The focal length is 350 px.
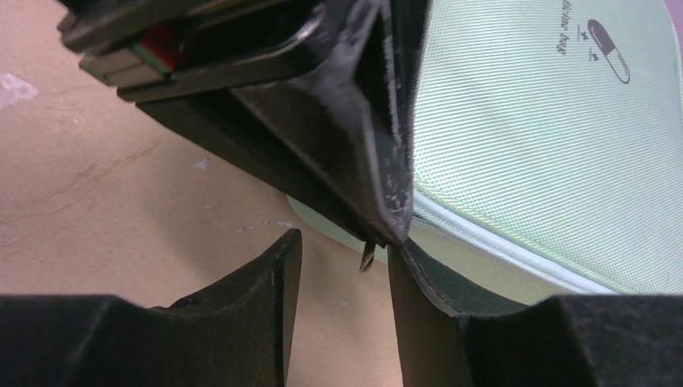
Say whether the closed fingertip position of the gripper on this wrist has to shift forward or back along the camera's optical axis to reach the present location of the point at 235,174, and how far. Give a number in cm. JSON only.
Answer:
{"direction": "forward", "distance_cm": 4.1}

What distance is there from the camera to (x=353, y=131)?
0.056 m

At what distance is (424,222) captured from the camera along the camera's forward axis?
12.8 centimetres

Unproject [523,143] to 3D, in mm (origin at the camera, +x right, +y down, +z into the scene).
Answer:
(75, -24, 149)

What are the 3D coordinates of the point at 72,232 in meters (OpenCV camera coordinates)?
(-0.122, 0.015, 0.154)

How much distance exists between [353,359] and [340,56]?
185 mm

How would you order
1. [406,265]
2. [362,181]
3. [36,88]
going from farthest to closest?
[36,88], [406,265], [362,181]

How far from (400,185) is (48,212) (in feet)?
0.511

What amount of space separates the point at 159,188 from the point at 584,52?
231mm

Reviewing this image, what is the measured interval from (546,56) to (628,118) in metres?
0.067

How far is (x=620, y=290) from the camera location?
164 millimetres

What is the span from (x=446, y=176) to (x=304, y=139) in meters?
0.080

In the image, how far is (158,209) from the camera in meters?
0.170

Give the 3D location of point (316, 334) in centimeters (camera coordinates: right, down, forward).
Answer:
(-1.7, 7.4, 19.1)

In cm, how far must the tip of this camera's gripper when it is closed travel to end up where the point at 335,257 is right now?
5.9

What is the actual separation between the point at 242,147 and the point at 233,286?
3.5cm

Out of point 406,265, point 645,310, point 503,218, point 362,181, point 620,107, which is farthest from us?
point 620,107

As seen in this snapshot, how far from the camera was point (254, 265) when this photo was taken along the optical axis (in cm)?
10.0

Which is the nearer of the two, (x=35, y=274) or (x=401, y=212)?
(x=401, y=212)

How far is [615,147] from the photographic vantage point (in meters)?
0.181

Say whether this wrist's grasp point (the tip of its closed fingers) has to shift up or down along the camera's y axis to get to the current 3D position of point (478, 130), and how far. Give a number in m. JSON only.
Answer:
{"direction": "up", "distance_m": 0.043}

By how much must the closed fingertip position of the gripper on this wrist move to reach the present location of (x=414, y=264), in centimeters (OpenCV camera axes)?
(2.1, 0.4, -4.8)

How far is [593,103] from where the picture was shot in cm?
17.9

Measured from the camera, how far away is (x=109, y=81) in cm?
6.9

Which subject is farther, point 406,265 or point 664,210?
point 664,210

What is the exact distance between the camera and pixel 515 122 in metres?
0.149
